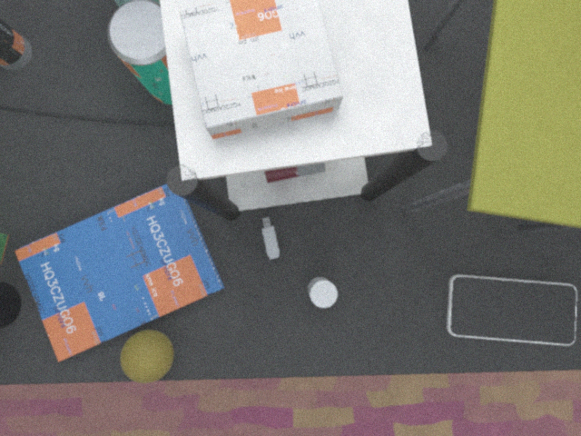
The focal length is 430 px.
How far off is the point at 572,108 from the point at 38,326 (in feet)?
1.88

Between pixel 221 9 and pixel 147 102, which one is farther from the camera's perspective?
pixel 147 102

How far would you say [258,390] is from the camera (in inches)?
55.15

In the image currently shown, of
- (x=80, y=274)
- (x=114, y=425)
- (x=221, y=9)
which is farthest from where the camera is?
(x=114, y=425)

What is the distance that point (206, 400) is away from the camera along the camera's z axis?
139.9 cm

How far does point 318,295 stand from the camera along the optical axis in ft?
1.49

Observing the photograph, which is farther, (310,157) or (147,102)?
(147,102)

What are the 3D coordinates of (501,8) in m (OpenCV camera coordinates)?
(0.140, -0.139, 0.287)

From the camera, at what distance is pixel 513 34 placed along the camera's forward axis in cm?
28.5

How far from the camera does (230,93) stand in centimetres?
26.3

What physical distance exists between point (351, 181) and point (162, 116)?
0.25 m

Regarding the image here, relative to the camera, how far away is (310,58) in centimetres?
26.4

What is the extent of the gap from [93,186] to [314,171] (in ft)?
0.89

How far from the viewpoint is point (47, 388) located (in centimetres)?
140.3

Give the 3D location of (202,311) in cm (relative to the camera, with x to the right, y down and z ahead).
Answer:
(-10.4, 11.1, 51.3)

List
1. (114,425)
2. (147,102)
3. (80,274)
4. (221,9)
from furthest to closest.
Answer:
(114,425)
(147,102)
(80,274)
(221,9)

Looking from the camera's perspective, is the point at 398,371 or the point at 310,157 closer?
the point at 310,157

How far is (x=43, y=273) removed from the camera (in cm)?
49.9

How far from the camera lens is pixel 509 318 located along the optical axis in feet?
1.65

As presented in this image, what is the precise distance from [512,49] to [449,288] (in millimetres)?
300

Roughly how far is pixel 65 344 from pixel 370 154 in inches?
16.37

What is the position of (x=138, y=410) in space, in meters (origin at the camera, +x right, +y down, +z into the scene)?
(-0.493, 0.622, 1.397)

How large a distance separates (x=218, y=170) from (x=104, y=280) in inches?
11.36
